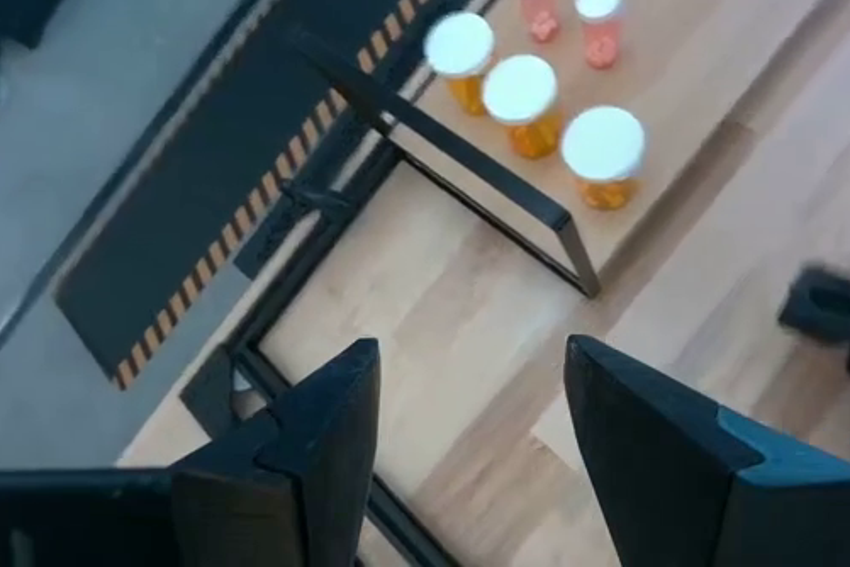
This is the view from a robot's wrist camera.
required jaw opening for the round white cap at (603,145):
4.4 cm
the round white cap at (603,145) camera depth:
31.2 cm
